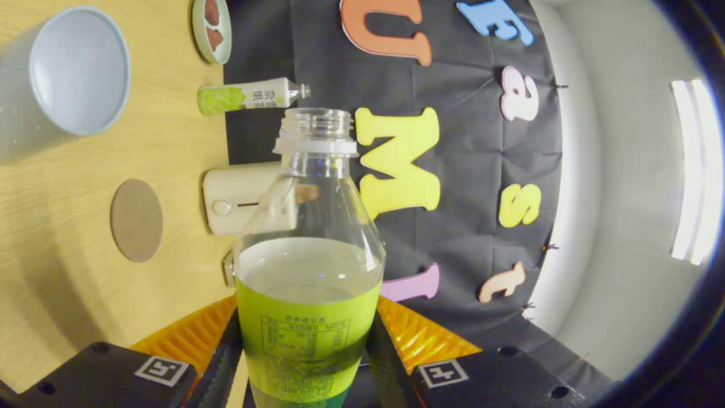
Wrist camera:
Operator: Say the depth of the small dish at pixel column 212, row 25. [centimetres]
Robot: 40.7
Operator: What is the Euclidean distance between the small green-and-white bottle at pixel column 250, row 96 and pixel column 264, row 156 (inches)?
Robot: 10.9
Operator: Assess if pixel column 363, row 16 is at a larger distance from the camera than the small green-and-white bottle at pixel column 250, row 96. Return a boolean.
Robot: True
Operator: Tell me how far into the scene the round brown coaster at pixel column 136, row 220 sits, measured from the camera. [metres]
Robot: 0.241
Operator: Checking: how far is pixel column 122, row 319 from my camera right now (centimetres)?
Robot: 18.5
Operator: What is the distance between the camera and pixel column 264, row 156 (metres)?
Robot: 0.686
